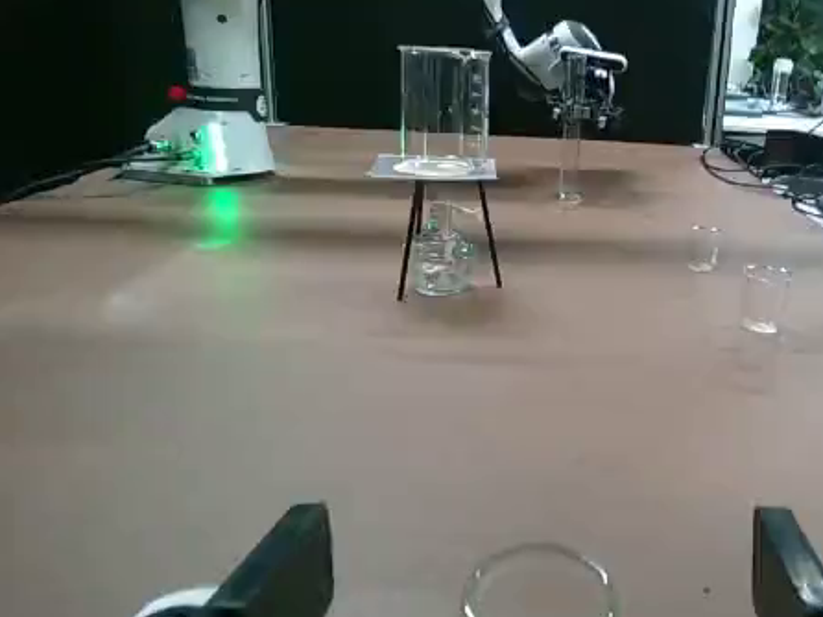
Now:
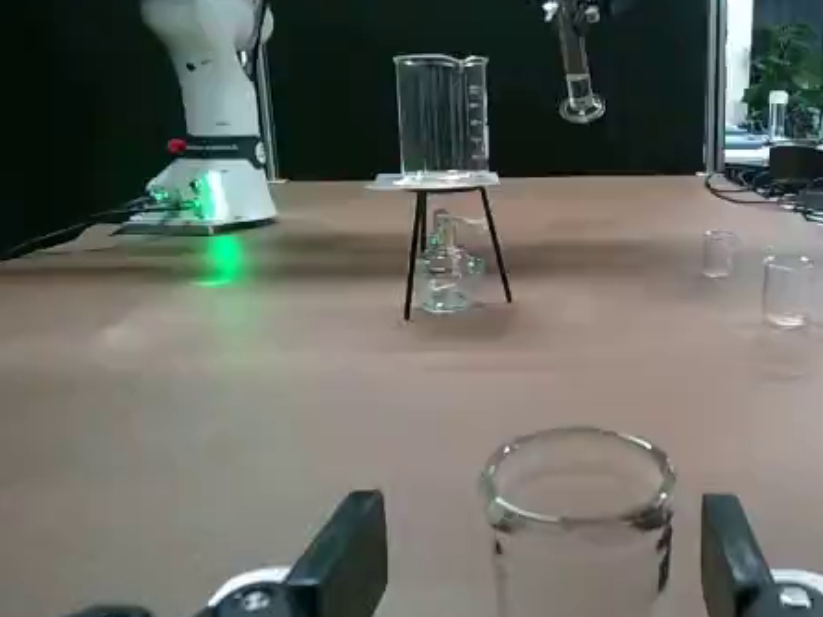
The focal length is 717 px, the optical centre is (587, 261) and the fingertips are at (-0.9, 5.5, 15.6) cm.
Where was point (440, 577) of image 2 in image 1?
[404, 580]
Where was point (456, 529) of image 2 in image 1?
[427, 534]
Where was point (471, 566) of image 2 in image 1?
[438, 573]
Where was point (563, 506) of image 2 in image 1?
out of view
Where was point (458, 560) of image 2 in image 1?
[424, 566]
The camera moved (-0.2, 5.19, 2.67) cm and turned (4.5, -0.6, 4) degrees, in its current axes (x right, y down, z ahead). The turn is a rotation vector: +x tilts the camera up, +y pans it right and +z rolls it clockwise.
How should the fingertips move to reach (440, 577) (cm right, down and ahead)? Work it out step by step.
In image 1: (404, 580)
Lens distortion: small
Without the rotation = (404, 580) rotated by (-4.5, 0.6, -4) degrees = (430, 662)
Disparity in y = 662 − 577 = 85 px
Pixels from centre = 662 − 261 = 401 px
Depth = (focal length × move down − pixels from centre × move ahead) ÷ disparity = (717 × 5.19 − 401 × 2.67) ÷ 85 = (3721.23 − 1070.67) ÷ 85 = 2650.56 ÷ 85 = 31.2 cm
Right of the camera = (x − centre x) × depth ÷ focal length = (440 − 587) × 31.2 ÷ 717 = -6.4 cm
Down from the camera = (y − centre y) × depth ÷ focal length = (577 − 261) × 31.2 ÷ 717 = 13.8 cm
Offset = (right, down, depth) − fingertips = (-6.4, 13.8, 31.2) − (-0.9, 5.5, 15.6) = (-5.5, 8.3, 15.6) cm
Would the fingertips close on that exact spot? no
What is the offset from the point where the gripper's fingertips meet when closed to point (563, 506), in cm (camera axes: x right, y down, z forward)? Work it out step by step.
In image 1: out of view, so can't triangulate
Depth ≈ 11.4 cm
Right of the camera = (x − centre x) × depth ÷ focal length = (563 − 587) × 11.4 ÷ 717 = -0.4 cm
Down from the camera = (y − centre y) × depth ÷ focal length = (506 − 261) × 11.4 ÷ 717 = 3.9 cm
Offset = (right, down, depth) − fingertips = (-0.4, 3.9, 11.4) − (-0.9, 5.5, 15.6) = (0.5, -1.6, -4.2) cm
Would the fingertips close on that exact spot? no
